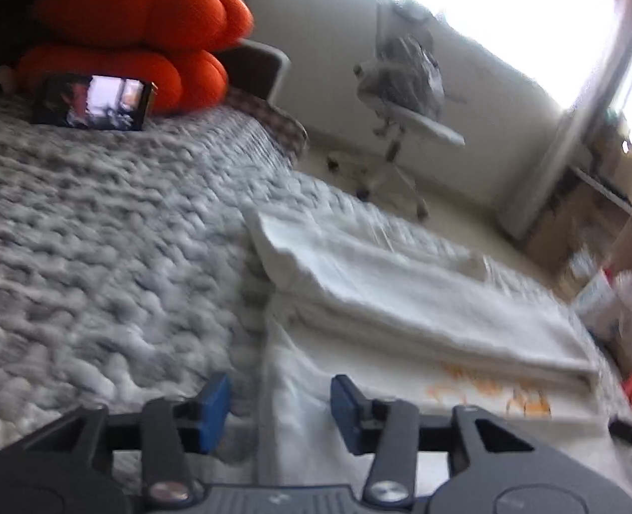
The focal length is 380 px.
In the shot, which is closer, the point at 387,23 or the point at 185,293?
the point at 185,293

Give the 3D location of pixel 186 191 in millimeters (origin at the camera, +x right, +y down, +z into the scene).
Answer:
(-111, -58, 309)

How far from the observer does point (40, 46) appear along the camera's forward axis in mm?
399

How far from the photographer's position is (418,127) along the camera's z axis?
5.197 ft

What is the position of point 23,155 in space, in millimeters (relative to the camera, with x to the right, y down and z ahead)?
(-285, -111, 280)

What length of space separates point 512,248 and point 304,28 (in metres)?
1.877

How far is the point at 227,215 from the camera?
291 millimetres

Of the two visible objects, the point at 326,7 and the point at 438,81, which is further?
the point at 326,7

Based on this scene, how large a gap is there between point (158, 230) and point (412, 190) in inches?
70.50

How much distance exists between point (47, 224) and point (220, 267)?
0.144m

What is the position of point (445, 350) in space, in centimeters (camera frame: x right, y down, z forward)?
(8.7, 6.0, 23.5)

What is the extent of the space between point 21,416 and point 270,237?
169 mm

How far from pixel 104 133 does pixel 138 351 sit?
1.103ft

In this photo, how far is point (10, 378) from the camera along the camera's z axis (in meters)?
0.125

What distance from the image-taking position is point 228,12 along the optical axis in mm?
500

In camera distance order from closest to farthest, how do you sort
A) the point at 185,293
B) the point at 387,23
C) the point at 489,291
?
1. the point at 185,293
2. the point at 489,291
3. the point at 387,23

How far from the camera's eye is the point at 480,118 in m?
2.201

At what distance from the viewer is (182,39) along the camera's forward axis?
45.6cm

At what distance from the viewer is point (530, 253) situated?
2.254 meters

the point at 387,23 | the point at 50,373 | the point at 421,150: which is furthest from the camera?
the point at 421,150

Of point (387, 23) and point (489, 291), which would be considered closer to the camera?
point (489, 291)

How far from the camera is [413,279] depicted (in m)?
0.294

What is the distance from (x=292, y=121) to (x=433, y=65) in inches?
52.13
